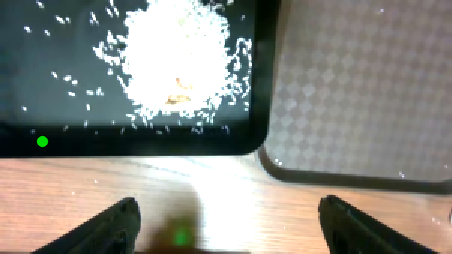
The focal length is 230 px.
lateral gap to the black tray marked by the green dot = 18.0 cm to the left
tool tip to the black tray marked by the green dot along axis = 12.1 cm
